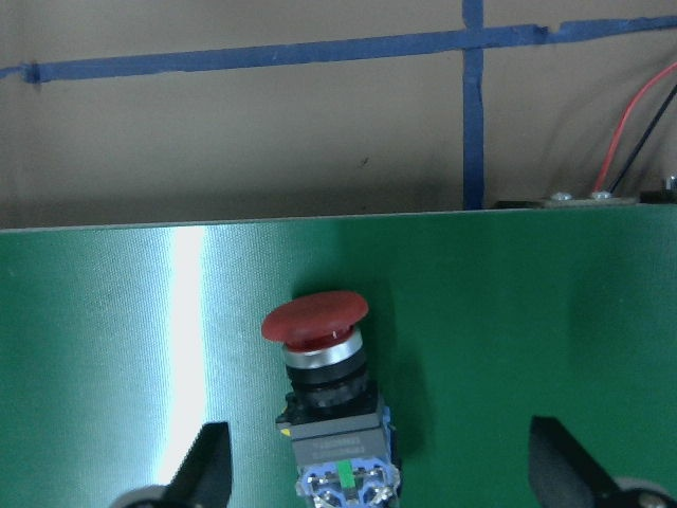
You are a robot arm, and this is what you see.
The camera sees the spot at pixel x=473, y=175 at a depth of 25 cm.
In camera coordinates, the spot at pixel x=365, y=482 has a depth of 18 cm.
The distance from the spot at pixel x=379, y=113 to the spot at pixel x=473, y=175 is 6 cm.
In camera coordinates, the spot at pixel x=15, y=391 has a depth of 21 cm.
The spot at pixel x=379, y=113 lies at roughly 25 cm from the camera.
